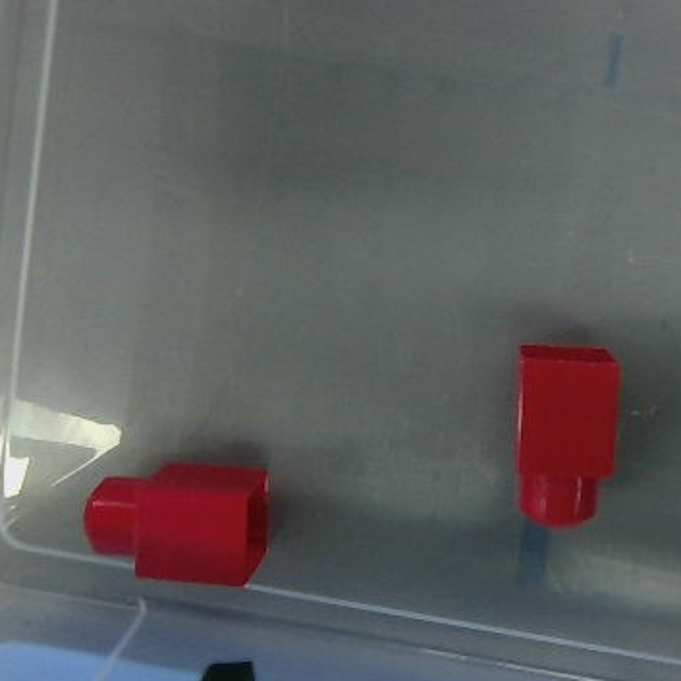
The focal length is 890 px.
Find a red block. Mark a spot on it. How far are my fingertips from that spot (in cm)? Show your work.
Where the fingertips would meet: at (533, 671), depth ≈ 16.0 cm
Red block: at (191, 521), depth ≈ 29.0 cm
Ahead = object depth − fingertip depth = 29.0 − 16.0 = 13.0 cm
Right of the fingertips ≈ -10.1 cm
Down from the fingertips ≈ -0.1 cm
Distance = √(ahead² + right² + down²) = √(13.0² + (-10.1)² + (-0.1)²) = 16.5 cm
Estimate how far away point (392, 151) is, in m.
0.301
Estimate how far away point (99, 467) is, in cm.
31.9
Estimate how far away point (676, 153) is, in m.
0.300
